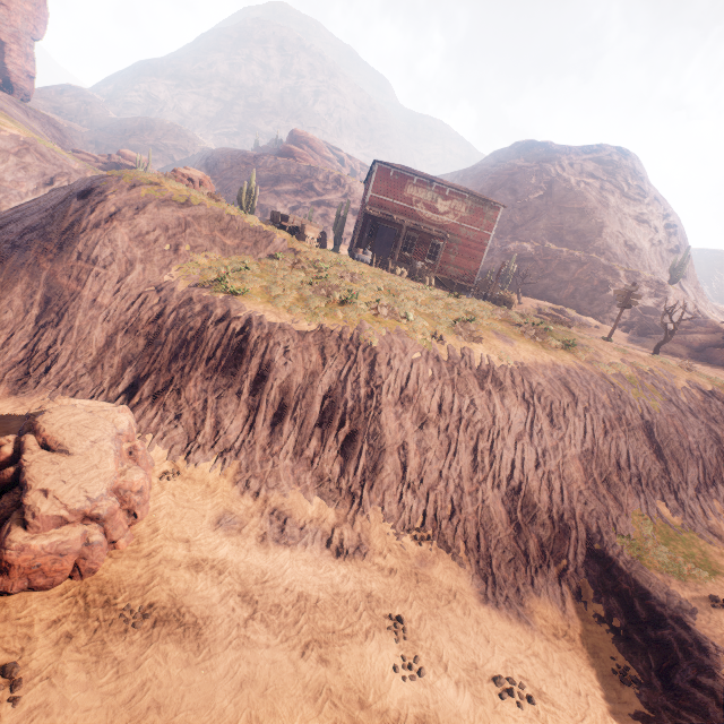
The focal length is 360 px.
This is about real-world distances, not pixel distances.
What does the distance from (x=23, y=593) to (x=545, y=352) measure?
17733 mm

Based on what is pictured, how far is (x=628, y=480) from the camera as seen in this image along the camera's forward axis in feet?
41.3

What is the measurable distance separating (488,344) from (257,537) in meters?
11.2

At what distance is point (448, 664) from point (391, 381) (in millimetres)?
7626

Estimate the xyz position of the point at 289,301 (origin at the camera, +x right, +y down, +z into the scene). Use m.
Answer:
(-2.99, -2.48, 14.81)

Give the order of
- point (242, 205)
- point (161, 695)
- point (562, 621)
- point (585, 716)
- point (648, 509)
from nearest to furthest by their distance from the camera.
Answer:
1. point (161, 695)
2. point (585, 716)
3. point (562, 621)
4. point (648, 509)
5. point (242, 205)

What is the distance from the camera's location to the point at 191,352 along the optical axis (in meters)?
12.7

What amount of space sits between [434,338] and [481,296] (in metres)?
16.9

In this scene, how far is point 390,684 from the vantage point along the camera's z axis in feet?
22.5

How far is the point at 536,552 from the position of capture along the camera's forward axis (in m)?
11.0

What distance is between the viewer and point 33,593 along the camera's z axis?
21.7ft

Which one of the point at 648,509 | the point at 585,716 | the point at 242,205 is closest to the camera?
the point at 585,716

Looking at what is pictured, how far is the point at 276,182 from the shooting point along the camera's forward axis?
2191 inches

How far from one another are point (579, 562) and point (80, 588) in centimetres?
1259

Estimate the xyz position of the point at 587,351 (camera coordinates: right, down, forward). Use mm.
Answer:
(10569, -503, 16953)

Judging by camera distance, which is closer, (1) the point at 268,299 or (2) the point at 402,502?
(2) the point at 402,502

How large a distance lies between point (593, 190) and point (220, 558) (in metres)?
64.1

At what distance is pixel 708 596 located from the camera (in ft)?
31.3

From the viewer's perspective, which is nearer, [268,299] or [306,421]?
[306,421]

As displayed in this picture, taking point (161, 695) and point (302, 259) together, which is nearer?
point (161, 695)

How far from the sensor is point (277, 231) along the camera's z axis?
21578 millimetres

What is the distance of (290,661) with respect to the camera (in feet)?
22.2

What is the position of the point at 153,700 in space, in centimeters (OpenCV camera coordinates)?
(-327, 531, 568)
